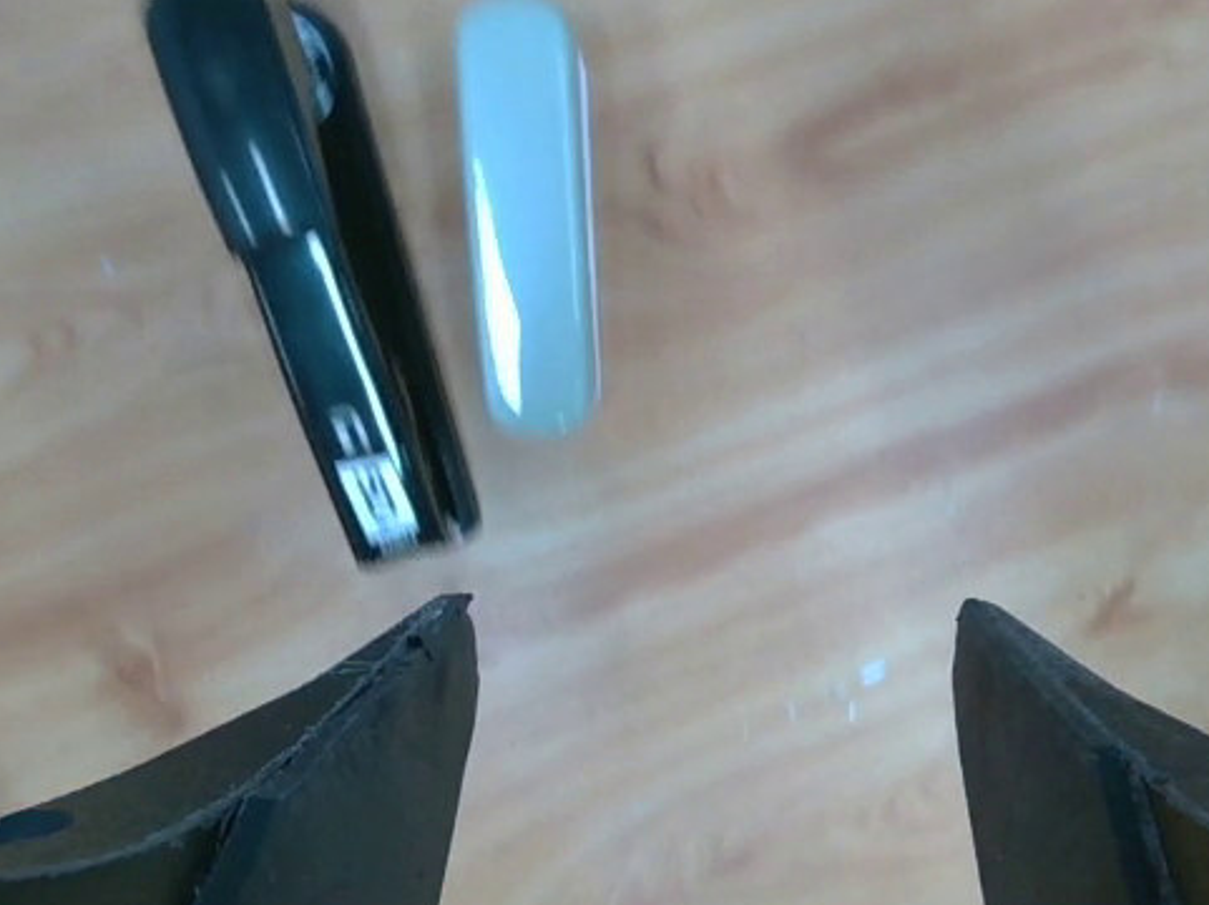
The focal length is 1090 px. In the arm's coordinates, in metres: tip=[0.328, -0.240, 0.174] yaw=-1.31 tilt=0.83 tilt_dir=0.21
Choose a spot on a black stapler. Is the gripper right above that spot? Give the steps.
Black stapler: at (255, 64)
Spot straight below the gripper: (682, 512)
Error right in the picture ~ -0.096 m
Error up in the picture ~ 0.103 m
Picture right, in the arm's axes = (cos(yaw), sin(yaw)) = (cos(-1.31), sin(-1.31)) = (0.258, -0.966)
Picture up, in the arm's axes = (-sin(yaw), cos(yaw)) = (0.966, 0.258)
Move = error right * picture right + error up * picture up = -0.096 * (0.258, -0.966) + 0.103 * (0.966, 0.258) = (0.075, 0.119) m
Target = tip + move = (0.328, -0.240) + (0.075, 0.119) = (0.403, -0.121) m
Length of the move = sqrt(0.075**2 + 0.119**2) = 0.141 m
Lined up (within 0.02 m)? 0.141 >= 0.02, so no
